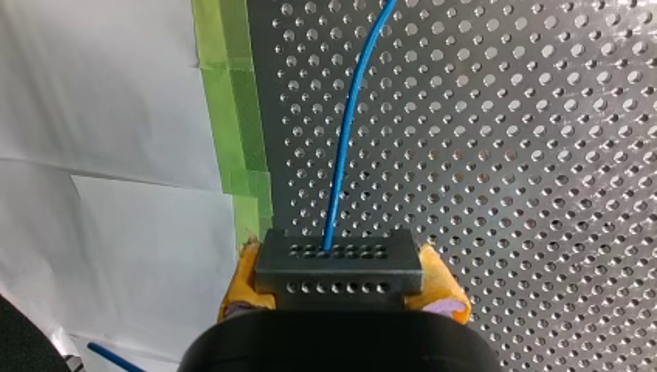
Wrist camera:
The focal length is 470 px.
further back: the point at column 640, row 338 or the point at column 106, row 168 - the point at column 106, row 168
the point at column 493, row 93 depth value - 37cm
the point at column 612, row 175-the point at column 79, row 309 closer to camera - the point at column 612, row 175
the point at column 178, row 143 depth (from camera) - 45cm
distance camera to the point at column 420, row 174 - 40cm
